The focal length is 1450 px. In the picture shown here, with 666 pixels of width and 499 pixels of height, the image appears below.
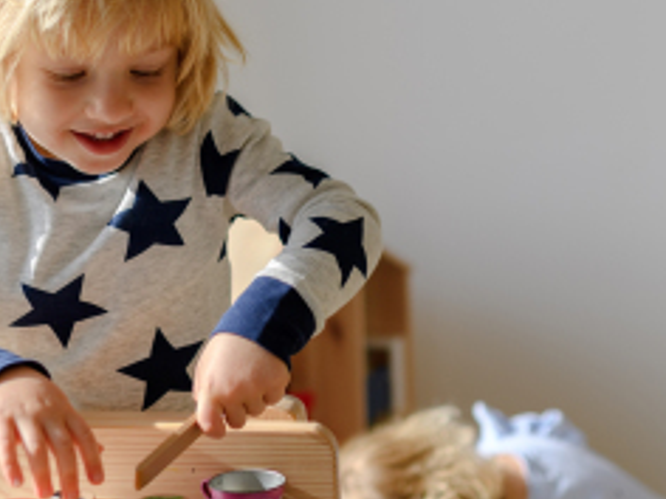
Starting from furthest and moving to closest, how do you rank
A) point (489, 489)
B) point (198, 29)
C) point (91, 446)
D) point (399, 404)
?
point (399, 404) > point (489, 489) > point (198, 29) > point (91, 446)

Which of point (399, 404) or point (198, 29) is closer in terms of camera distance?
point (198, 29)

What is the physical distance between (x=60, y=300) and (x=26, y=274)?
32 millimetres

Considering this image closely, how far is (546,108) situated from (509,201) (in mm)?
165

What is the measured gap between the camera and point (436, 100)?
7.97 ft

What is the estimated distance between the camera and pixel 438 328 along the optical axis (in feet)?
8.24

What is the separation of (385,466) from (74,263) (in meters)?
0.70

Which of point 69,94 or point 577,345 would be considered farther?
point 577,345

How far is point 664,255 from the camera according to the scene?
2429mm

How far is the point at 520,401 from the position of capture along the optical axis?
2.51m

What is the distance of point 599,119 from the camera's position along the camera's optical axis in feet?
7.87

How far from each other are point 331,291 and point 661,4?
59.9 inches

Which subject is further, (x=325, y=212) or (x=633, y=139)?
(x=633, y=139)

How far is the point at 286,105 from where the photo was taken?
247 cm

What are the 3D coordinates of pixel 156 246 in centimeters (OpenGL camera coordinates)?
(-13, 0, -109)

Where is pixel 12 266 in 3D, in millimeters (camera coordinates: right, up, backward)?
(-241, -13, -1074)

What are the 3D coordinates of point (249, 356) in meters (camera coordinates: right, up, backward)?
(-0.05, -0.07, -0.90)

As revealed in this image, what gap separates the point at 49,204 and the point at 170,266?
0.34 feet

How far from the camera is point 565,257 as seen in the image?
2454 millimetres

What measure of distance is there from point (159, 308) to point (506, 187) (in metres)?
1.42

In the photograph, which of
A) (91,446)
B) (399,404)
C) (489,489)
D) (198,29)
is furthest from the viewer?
(399,404)

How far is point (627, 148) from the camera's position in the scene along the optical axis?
7.88 feet

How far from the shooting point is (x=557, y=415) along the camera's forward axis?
1.97 metres
